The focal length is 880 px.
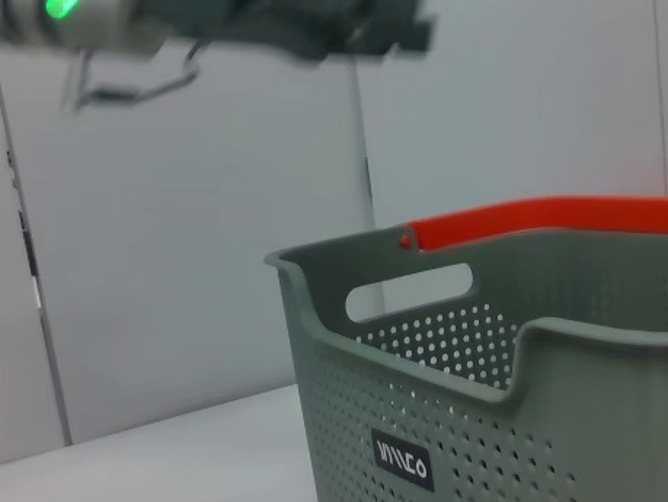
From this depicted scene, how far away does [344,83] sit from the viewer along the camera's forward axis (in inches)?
37.48

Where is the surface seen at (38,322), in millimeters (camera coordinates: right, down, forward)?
(-284, 69, 846)

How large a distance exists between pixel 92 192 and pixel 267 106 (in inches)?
7.88

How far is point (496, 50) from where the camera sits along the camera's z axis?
2.512ft

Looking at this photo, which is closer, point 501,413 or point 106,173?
point 501,413

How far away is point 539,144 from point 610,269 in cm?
14.3

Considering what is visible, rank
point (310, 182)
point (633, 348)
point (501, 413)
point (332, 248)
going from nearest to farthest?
point (633, 348), point (501, 413), point (332, 248), point (310, 182)

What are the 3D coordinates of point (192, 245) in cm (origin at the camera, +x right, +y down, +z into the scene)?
(-14.5, -0.6, 90.2)

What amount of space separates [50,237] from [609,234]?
1.674ft

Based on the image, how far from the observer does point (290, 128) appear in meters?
0.933

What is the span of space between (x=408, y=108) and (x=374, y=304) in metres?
0.241

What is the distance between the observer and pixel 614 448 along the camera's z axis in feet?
1.076

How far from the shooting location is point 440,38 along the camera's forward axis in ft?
2.691

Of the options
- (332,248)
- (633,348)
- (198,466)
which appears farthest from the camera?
(198,466)

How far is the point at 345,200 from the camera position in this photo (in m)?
0.972

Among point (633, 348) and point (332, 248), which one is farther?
point (332, 248)

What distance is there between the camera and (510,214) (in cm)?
69.2

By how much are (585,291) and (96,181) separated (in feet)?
1.539

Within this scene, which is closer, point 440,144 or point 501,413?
point 501,413

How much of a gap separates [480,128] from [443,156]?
0.203 ft

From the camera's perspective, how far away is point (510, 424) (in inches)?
14.71

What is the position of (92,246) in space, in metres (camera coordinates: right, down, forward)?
(-0.236, -0.004, 0.860)

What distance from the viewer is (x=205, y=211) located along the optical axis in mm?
904
